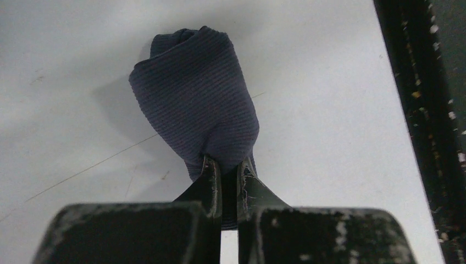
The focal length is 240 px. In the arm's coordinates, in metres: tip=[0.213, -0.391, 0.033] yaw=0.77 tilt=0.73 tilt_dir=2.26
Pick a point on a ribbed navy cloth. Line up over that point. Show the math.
Ribbed navy cloth: at (188, 84)
Spot straight below the gripper: (230, 153)
Error right in the image ≈ -0.023 m
Error up in the image ≈ 0.048 m
Image right, in the arm's axes = (cos(yaw), sin(yaw)) = (cos(0.77), sin(0.77)) = (0.718, 0.696)
Image up, in the arm's axes = (-sin(yaw), cos(yaw)) = (-0.696, 0.718)
Move = error right × image right + error up × image up = -0.023 × (0.718, 0.696) + 0.048 × (-0.696, 0.718) = (-0.050, 0.018) m
Target = tip + move = (0.213, -0.391) + (-0.050, 0.018) = (0.163, -0.373) m
Length of the move = √((-0.050)² + 0.018²) = 0.053 m
Lined up already (within 0.02 m)? 0.053 ≥ 0.02, so no
